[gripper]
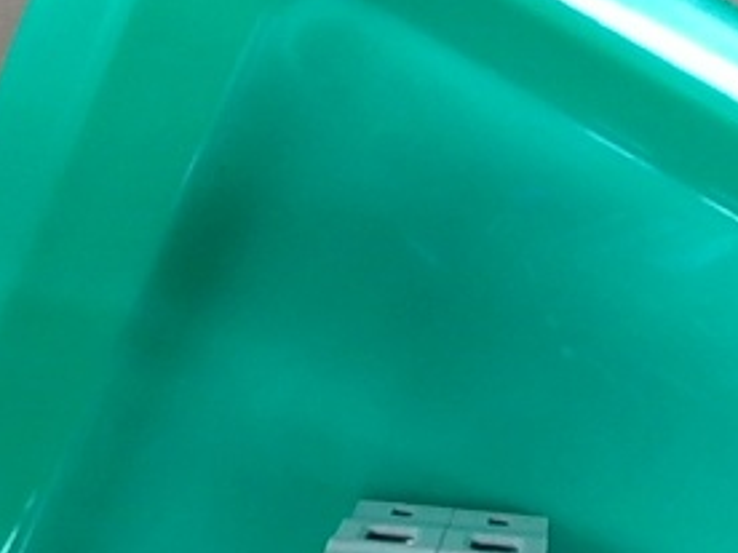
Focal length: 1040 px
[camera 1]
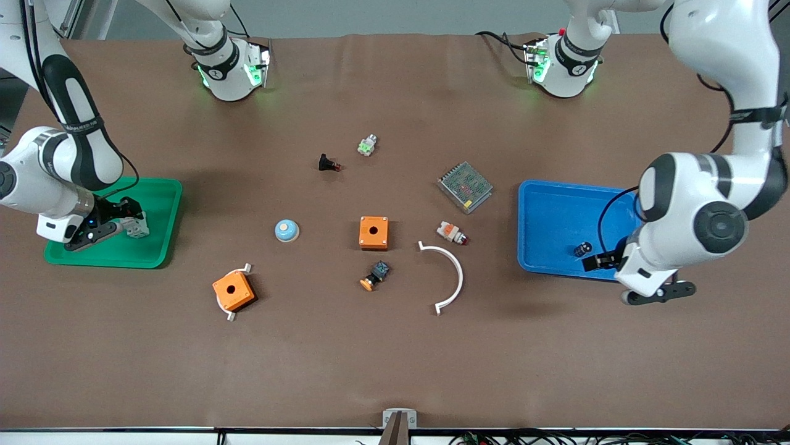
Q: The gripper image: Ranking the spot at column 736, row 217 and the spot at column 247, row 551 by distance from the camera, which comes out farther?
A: the spot at column 247, row 551
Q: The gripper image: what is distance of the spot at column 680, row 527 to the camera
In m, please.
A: 0.183 m
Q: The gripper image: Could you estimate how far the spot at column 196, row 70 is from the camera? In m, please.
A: 0.178 m
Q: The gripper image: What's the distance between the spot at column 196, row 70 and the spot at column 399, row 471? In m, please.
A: 0.078 m
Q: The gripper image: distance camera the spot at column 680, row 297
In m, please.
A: 0.177 m
